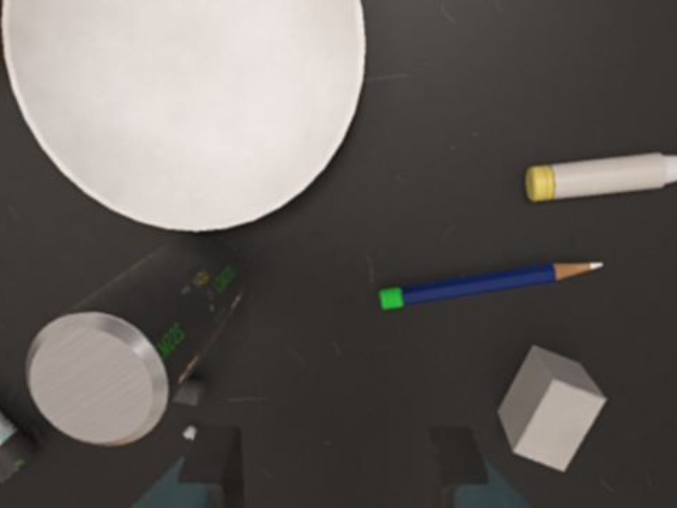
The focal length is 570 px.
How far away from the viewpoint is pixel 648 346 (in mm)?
324

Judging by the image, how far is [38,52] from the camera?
0.918ft

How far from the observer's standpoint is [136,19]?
293mm

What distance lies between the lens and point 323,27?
276 millimetres

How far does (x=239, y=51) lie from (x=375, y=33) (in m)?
0.071

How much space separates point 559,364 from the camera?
1.024ft

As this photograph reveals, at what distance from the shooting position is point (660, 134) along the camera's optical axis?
0.964ft

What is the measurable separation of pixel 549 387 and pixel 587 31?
0.178 metres

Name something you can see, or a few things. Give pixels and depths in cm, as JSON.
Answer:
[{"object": "block", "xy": [549, 408], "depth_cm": 29.2}, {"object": "marker", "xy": [615, 174], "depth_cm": 28.4}, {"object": "bowl", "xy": [186, 99], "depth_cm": 30.2}, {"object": "pencil", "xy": [480, 284], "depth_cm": 31.1}, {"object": "can", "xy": [134, 340], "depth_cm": 19.8}]

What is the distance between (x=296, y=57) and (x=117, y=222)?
13.8 centimetres

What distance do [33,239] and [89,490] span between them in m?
0.172

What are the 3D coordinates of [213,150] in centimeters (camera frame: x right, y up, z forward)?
(-6.7, 5.6, 30.7)

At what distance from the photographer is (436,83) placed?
0.295m

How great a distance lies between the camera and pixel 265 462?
1.186 feet

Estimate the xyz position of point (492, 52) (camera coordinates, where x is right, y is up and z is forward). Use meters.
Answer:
(0.078, 0.102, 0.289)
